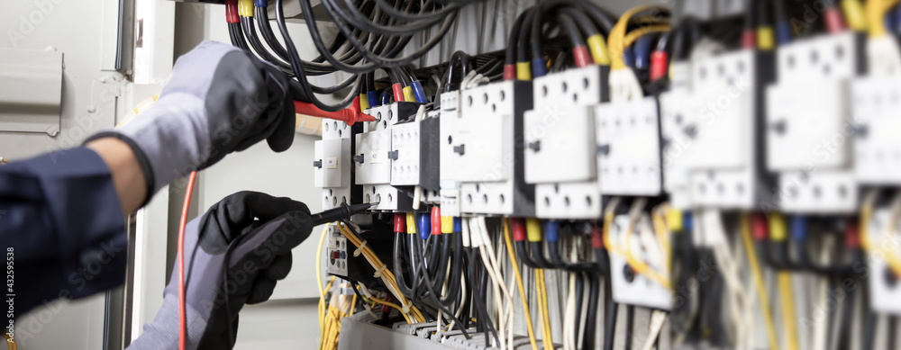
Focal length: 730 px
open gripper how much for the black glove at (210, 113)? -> Best guess: 9 cm.
